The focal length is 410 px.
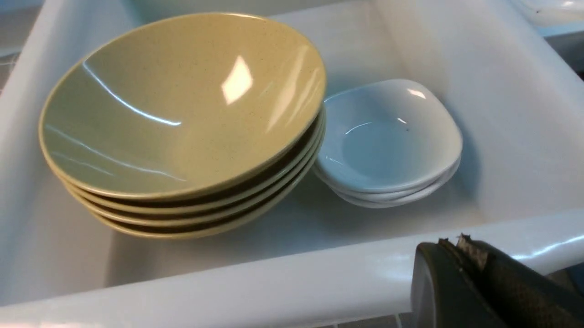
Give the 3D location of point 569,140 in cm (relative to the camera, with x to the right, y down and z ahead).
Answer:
(17.3, -1.8, 26.0)

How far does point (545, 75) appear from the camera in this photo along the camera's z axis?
27.6 cm

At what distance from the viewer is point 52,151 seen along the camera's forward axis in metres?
0.293

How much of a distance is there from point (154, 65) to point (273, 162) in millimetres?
192

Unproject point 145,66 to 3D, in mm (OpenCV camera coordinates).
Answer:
(-142, -98, 396)

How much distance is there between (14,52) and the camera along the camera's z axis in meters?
0.678

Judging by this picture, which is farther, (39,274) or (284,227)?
(284,227)

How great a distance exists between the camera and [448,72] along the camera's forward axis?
404 millimetres

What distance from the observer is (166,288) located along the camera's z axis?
20.0 cm

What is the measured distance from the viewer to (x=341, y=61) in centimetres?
53.4

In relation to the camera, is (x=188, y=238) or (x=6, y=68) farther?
(x=6, y=68)

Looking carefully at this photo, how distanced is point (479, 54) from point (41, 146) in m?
0.345

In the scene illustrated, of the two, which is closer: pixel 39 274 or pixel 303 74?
pixel 39 274

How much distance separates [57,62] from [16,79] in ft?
0.138

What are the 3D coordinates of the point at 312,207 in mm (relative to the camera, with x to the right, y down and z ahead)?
(18, 37, 397)

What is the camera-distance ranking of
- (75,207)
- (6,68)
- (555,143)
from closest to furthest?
(555,143)
(75,207)
(6,68)

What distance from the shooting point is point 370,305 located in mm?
189

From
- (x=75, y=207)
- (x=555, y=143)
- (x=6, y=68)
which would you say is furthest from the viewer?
(x=6, y=68)

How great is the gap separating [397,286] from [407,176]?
7.14 inches

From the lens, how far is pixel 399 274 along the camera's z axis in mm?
193

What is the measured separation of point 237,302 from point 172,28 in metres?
0.301

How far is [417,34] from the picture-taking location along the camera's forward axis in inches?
18.32

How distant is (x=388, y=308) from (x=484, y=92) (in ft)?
0.765
